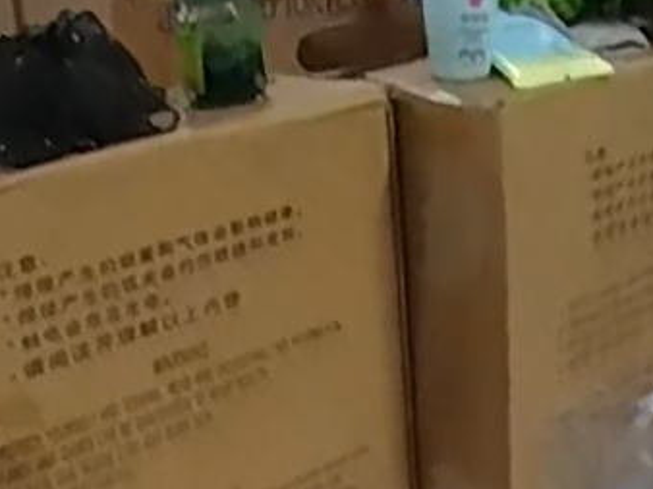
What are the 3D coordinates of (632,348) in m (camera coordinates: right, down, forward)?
(0.177, 0.060, 0.683)

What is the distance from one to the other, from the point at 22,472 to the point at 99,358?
0.190ft

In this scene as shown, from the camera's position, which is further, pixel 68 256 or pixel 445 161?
pixel 445 161

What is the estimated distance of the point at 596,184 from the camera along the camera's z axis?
2.041ft

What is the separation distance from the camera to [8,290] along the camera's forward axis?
48.7 cm

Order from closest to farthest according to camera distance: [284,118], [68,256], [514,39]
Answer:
[68,256] < [284,118] < [514,39]

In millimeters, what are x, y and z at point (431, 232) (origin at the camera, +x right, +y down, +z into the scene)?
(55, -6, 611)

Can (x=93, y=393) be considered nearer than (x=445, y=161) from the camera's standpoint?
Yes

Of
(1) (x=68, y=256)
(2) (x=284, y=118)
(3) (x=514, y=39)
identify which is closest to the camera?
(1) (x=68, y=256)

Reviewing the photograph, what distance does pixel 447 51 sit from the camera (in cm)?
61.4

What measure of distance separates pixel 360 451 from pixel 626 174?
0.208 m

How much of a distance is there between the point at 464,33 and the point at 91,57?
0.196 m

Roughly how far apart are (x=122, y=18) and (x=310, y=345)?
30.1 centimetres

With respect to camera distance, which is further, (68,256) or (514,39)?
(514,39)

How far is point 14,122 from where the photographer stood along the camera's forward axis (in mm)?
524

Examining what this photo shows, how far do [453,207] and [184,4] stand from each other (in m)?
0.170

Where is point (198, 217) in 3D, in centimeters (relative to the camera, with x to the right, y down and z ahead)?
(-6.0, -1.3, 54.5)

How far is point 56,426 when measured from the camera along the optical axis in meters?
0.520

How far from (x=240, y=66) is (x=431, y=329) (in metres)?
0.174

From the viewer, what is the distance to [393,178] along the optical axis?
2.010 ft

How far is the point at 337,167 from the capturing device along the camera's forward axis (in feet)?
1.939

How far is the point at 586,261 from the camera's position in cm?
63.1

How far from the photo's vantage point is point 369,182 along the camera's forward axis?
606 mm
